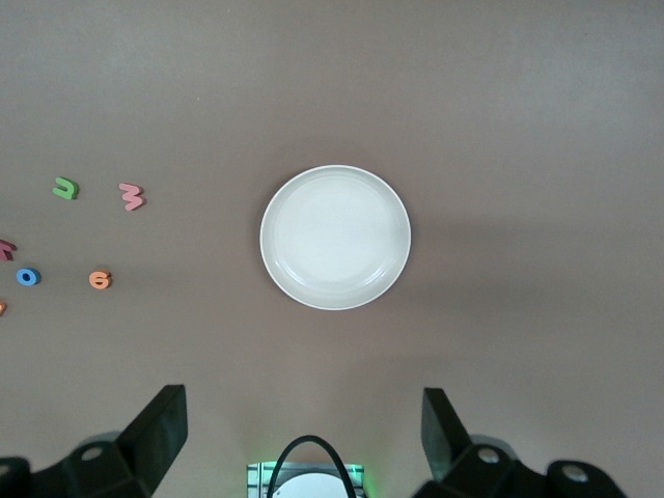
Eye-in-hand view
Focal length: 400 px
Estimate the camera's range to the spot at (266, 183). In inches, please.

Roughly 20.7 inches from the viewpoint.

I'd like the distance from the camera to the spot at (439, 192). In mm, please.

Roughly 537 millimeters.

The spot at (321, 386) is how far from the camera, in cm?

Roughly 62.3 centimeters.

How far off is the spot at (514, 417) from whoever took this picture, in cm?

Estimated at 65.6 centimeters.

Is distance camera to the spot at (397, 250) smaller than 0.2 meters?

nope

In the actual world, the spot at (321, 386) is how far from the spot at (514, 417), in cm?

I'd say 32.5 centimeters.

